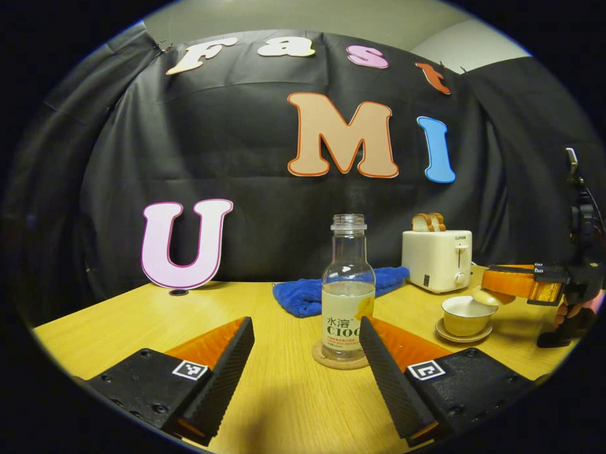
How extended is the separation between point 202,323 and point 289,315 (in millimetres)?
154

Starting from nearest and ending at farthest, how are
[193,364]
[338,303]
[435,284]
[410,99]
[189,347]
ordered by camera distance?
[193,364] → [189,347] → [338,303] → [435,284] → [410,99]

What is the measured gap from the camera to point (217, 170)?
530mm

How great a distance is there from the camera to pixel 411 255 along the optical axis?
0.482 meters

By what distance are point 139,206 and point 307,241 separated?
21.33 inches

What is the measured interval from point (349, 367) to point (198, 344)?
6.42 inches

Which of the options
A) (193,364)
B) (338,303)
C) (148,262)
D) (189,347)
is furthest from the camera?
(148,262)

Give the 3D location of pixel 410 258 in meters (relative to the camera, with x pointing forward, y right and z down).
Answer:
(0.481, 0.277, 0.091)

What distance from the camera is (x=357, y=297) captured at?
17.5 centimetres

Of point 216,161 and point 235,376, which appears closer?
point 235,376

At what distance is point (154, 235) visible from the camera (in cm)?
47.8

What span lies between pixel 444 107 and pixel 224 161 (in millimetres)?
864

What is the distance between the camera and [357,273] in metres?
0.185

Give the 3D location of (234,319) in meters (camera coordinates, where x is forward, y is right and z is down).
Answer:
(0.316, -0.120, 0.181)

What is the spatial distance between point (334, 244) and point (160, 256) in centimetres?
49.6

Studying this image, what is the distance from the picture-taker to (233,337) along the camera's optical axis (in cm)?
10.5

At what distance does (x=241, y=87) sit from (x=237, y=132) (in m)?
0.210

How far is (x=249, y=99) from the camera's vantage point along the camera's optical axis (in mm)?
523

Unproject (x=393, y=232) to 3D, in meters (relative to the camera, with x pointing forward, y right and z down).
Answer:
(0.577, 0.266, 0.017)

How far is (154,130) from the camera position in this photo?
0.503 metres

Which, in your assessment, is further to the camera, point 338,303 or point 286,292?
point 286,292

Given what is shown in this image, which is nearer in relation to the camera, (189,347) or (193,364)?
(193,364)

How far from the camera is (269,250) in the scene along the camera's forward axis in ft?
1.811
